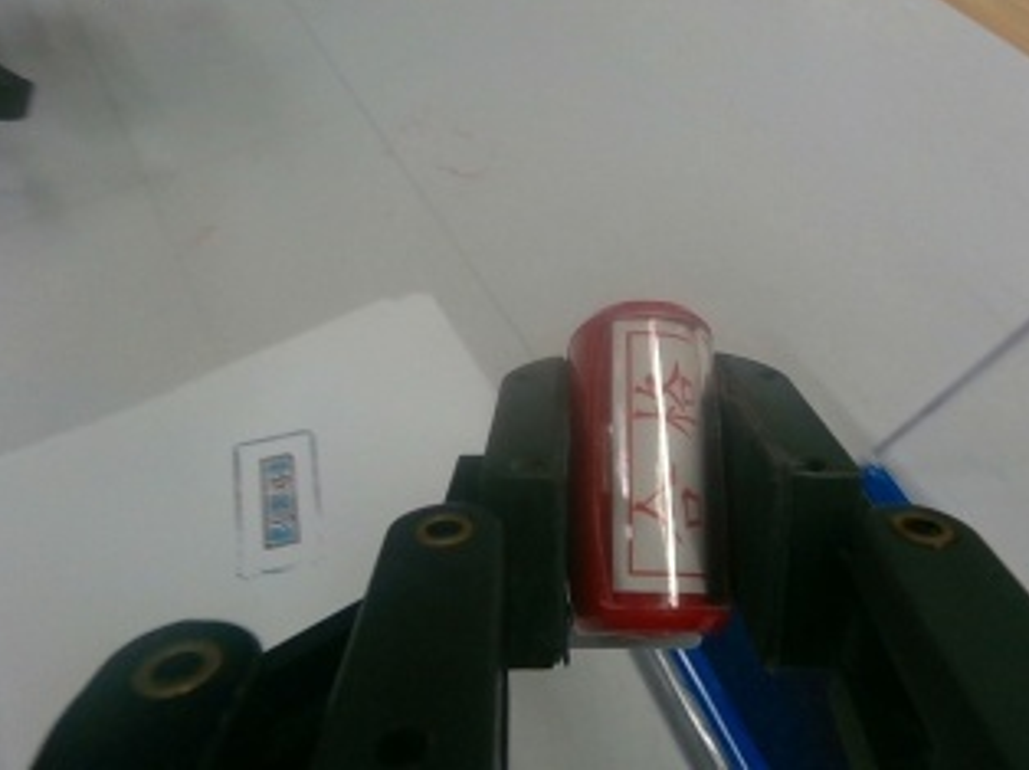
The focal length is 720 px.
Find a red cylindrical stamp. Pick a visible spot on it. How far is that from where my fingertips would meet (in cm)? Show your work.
Where the fingertips would meet: at (631, 417), depth ≈ 11.2 cm
Red cylindrical stamp: at (647, 463), depth ≈ 8.9 cm
Ahead = object depth − fingertip depth = 8.9 − 11.2 = -2.3 cm
Right of the fingertips ≈ 0.0 cm
Down from the fingertips ≈ 0.4 cm
Total distance = √(ahead² + right² + down²) = √((-2.3)² + 0.0² + 0.4²) = 2.3 cm
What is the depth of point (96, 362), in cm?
23.5
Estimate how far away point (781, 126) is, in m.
0.314
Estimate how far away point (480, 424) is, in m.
0.227
